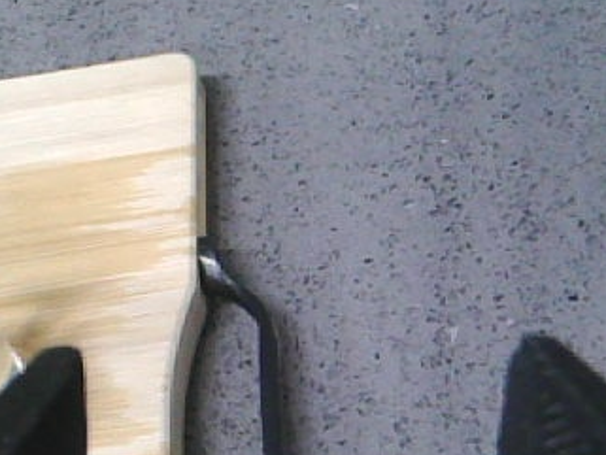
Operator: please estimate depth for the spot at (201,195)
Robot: 0.290 m
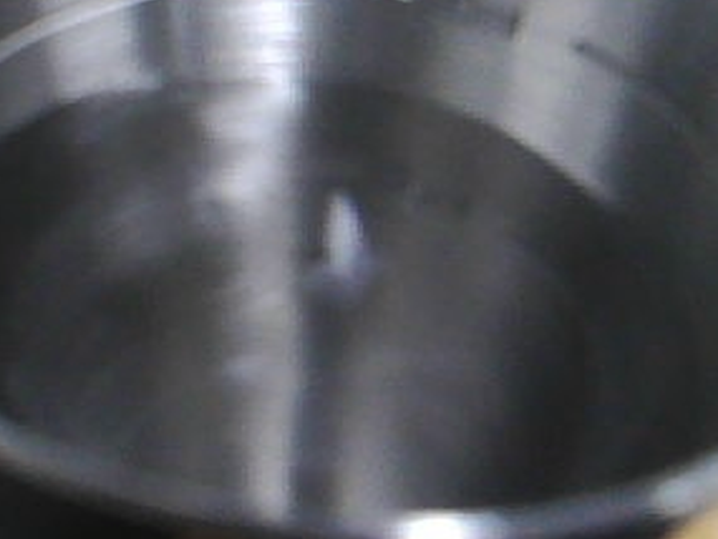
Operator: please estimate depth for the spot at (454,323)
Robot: 0.118 m
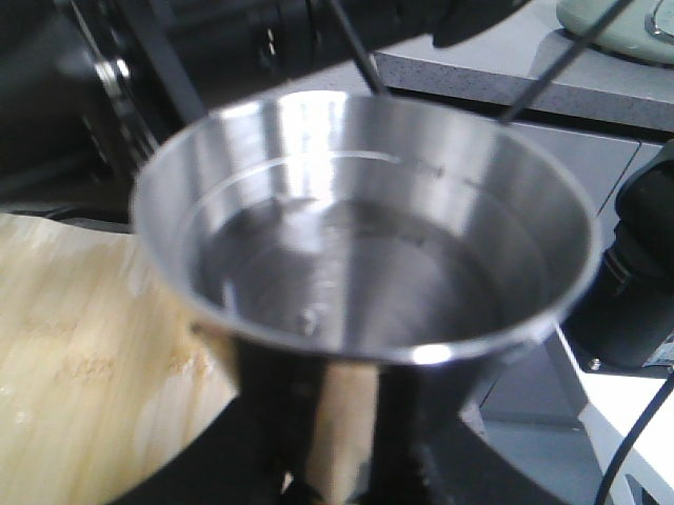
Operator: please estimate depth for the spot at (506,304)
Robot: 0.099 m
